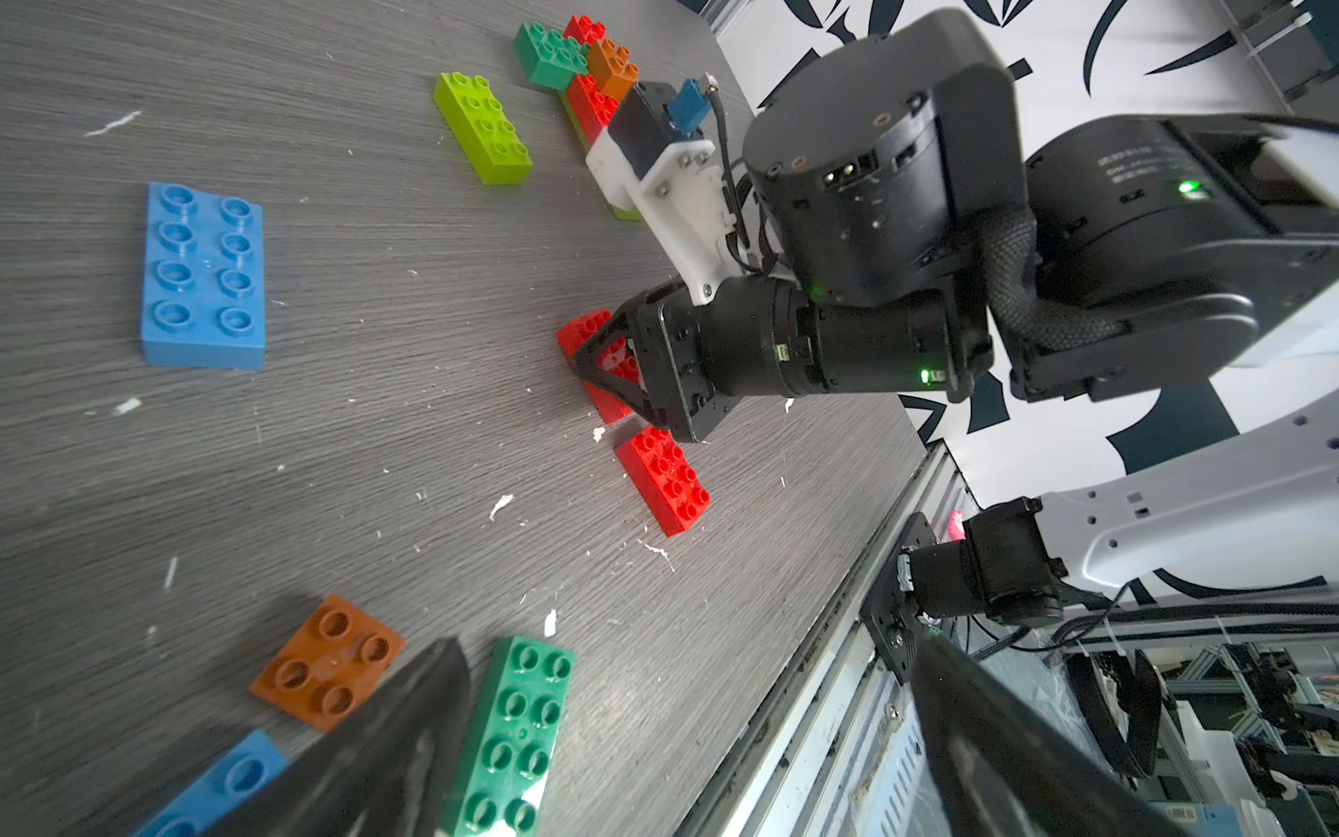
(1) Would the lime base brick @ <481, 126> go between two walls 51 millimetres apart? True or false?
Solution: true
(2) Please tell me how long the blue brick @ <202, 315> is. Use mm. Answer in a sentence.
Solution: At its longest, the blue brick @ <202, 315> measures roughly 67 millimetres.
